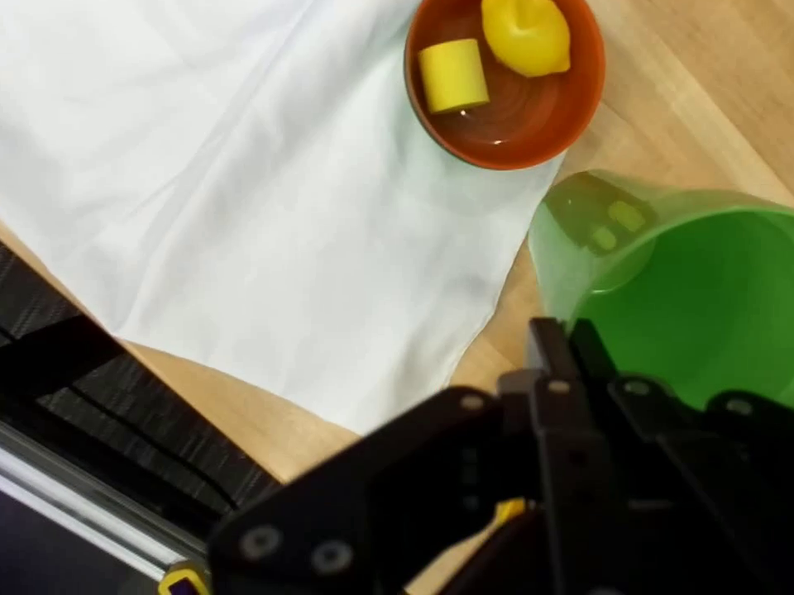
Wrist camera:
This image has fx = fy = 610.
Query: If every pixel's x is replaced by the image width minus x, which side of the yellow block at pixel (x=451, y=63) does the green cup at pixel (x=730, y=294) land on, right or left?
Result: Left.
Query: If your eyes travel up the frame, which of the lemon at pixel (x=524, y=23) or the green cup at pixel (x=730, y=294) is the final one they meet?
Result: The lemon.
